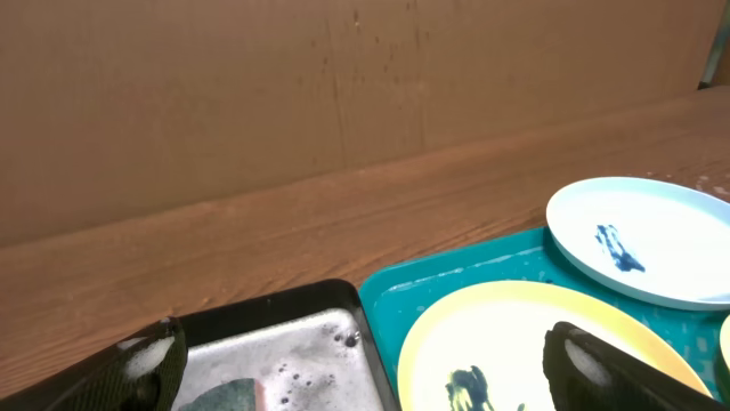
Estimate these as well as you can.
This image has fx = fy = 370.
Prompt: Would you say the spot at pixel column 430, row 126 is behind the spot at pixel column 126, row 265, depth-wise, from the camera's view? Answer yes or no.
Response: yes

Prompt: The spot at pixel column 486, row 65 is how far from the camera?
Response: about 64cm

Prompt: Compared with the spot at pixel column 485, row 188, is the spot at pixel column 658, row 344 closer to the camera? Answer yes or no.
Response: yes

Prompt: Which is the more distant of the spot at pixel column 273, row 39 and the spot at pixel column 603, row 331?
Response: the spot at pixel column 273, row 39

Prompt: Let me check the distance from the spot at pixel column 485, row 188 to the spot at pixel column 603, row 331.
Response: about 27cm

